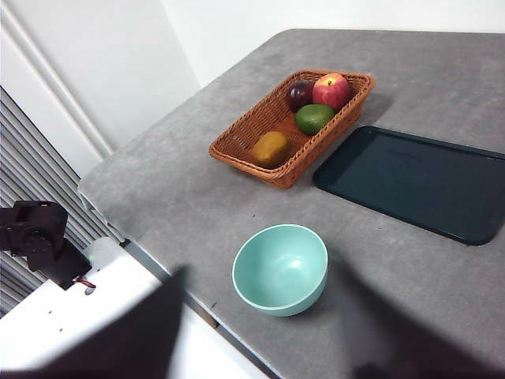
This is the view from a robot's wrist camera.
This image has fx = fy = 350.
(1) How far do I shift left or right to line up with the mint-green bowl at (279, 270)? Use cm.
Solution: 2.7 cm to the right.
(2) What forward distance along the gripper's pointing direction separates the fingertips from the mint-green bowl at (279, 270)? Use cm.
Solution: 29.7 cm.
